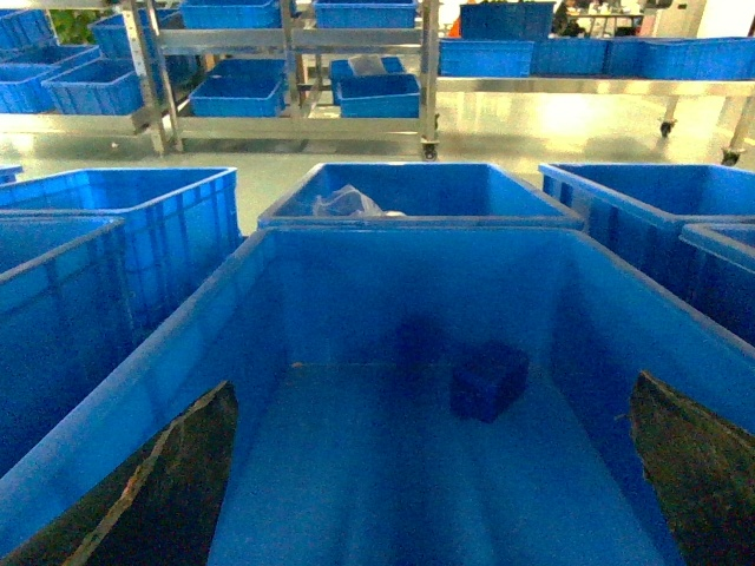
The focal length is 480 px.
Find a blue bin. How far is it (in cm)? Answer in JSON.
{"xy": [510, 206], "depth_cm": 74.9}
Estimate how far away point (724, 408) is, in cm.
25.7
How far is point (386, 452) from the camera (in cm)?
40.9
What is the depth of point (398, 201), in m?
0.952
